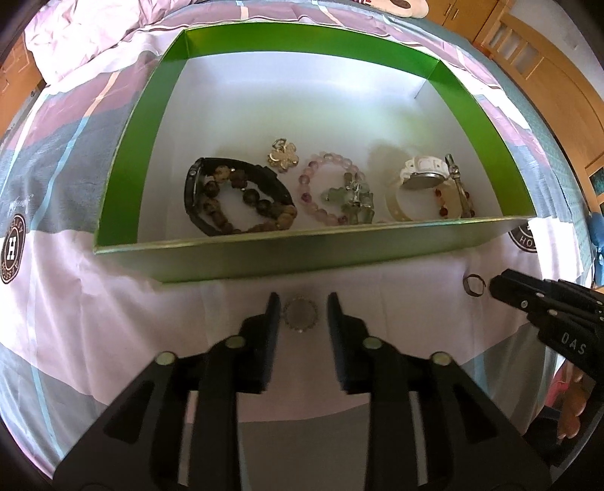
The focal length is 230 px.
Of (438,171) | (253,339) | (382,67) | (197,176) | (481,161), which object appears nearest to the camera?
(253,339)

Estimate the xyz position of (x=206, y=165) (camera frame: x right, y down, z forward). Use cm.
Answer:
(-6.1, -4.8, 13.3)

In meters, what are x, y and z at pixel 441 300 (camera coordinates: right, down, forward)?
(0.109, 0.046, 0.154)

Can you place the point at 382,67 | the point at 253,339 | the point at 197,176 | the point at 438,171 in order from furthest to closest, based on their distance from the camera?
the point at 382,67
the point at 438,171
the point at 197,176
the point at 253,339

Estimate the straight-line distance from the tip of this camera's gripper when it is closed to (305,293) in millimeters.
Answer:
11

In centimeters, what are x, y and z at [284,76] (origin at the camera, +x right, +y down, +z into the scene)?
(-1.8, -17.1, 19.8)

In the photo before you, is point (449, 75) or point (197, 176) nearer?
point (197, 176)

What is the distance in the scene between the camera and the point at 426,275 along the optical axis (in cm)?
15.8

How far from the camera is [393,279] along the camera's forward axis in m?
0.152

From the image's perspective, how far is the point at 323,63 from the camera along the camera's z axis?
0.614 ft

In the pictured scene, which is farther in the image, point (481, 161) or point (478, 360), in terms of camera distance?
point (481, 161)

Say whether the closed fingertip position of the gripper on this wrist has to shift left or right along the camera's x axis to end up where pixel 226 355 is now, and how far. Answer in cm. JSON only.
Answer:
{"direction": "left", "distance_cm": 2.6}

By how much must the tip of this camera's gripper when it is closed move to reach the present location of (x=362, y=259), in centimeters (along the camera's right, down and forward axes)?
(3.6, -2.4, 0.2)

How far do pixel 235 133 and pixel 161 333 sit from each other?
0.525ft

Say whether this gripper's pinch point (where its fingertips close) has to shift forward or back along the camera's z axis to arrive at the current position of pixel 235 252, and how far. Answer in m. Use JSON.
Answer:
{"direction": "back", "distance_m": 0.047}

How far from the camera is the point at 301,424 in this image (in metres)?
0.112

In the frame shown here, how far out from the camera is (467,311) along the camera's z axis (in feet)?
0.506

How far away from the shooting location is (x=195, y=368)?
0.231 feet

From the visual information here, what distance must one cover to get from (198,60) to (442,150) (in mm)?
270

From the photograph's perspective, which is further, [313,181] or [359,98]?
[359,98]

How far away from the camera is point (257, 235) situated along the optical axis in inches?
2.91

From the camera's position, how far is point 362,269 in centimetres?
15.1

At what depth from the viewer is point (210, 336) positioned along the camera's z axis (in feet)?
0.404

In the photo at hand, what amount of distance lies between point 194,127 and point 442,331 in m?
0.263

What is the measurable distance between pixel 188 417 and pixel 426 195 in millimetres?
246

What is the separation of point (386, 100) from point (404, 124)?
40 mm

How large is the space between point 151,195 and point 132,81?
21.9cm
